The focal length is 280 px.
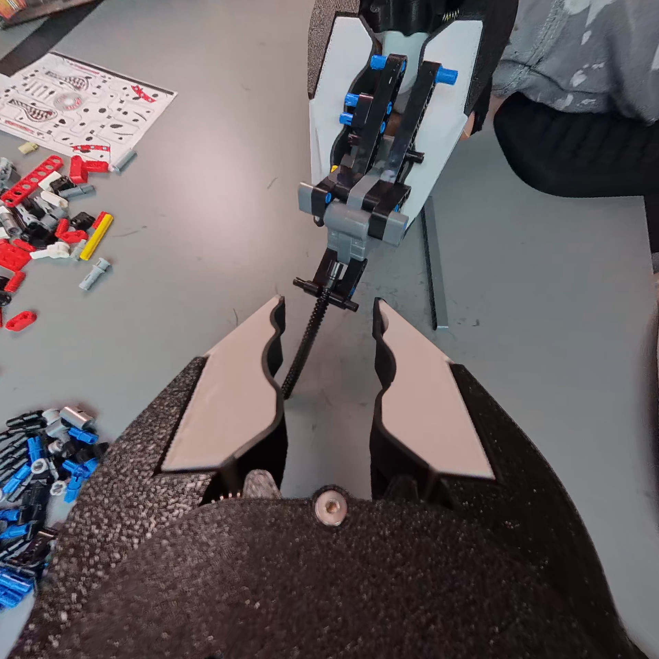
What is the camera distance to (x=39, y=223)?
0.20 meters

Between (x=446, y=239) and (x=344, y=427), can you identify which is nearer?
(x=344, y=427)

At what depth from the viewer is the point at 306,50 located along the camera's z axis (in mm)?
295

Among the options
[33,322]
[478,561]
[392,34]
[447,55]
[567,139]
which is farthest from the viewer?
[567,139]

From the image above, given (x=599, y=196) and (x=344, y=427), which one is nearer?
(x=344, y=427)

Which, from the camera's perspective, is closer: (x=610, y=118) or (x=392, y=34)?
(x=392, y=34)

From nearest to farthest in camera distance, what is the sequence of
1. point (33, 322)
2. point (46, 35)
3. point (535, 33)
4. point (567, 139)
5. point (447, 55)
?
point (447, 55) < point (33, 322) < point (535, 33) < point (567, 139) < point (46, 35)

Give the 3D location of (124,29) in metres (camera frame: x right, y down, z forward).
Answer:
(-0.214, -0.313, 0.288)

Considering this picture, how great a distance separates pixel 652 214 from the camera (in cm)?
25.5

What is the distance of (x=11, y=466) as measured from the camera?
0.494ft

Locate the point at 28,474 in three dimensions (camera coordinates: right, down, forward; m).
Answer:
(-0.164, 0.079, 0.151)

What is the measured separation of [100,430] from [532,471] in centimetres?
20.9

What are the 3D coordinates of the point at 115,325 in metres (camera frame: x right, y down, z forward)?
(-0.143, -0.003, 0.185)

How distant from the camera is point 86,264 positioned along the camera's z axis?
19.9 centimetres

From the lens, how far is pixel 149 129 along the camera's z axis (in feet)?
0.80

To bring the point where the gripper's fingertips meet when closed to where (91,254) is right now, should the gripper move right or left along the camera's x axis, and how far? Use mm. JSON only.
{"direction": "left", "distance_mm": 173}

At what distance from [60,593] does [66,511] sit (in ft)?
0.51

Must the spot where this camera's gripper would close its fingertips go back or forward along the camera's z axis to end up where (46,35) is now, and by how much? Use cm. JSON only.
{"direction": "forward", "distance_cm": 12.4}

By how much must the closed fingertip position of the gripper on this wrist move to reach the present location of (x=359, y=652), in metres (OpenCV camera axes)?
(0.004, 0.058, -0.116)

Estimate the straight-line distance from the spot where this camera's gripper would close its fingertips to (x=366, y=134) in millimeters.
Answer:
85

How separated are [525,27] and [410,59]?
0.416 feet

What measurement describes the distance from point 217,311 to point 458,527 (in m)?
0.18

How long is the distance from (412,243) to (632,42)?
0.21 m

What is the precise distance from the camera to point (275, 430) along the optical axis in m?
0.07

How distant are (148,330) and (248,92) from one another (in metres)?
0.25

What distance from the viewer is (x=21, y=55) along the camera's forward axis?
10.43 inches

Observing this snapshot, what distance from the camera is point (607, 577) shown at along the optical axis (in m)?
0.15
